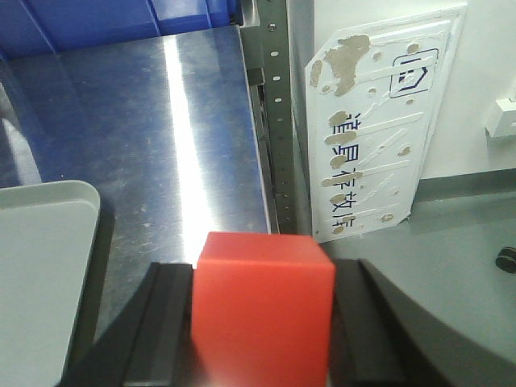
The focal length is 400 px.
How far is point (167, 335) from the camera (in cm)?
8.5
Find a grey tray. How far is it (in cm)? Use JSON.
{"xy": [47, 219], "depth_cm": 33.1}
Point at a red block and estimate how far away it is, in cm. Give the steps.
Pixel: (264, 286)
Endpoints: (193, 308), (331, 313)
Apparent span = sqrt((331 - 193)**2 + (313 - 308)**2) = 138 px
Physical span ~ 3.2 cm
Distance = focal length * physical span / apparent span = 400 * 3.2 / 138 = 9.3 cm
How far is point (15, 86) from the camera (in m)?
0.476
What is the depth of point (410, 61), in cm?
81.4
